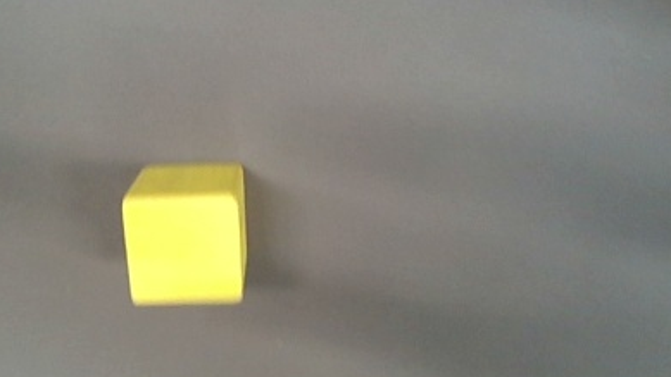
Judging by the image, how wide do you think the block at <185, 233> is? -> 51 mm.
